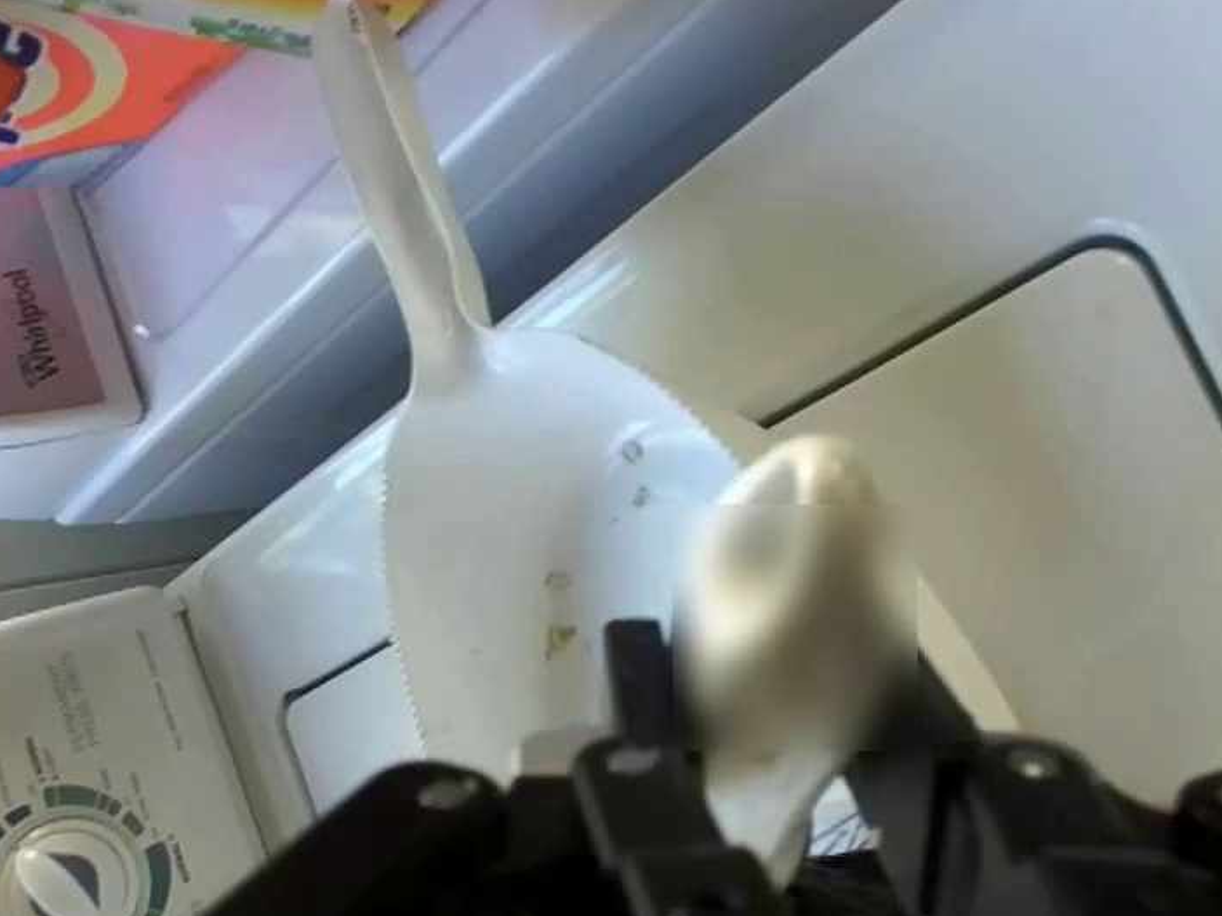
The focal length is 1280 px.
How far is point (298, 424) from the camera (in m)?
0.715
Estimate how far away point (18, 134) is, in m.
0.591
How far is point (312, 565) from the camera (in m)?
0.589
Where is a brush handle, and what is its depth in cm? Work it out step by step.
Location: (800, 598)
Opposite edges: (678, 586), (880, 700)
Size in the image = sqrt((880 - 678)^2 + (700 - 586)^2) = 232 px
Actual size ≈ 2.7 cm
Distance = focal length * actual size / size in the image = 1280 * 2.7 / 232 = 14.9 cm
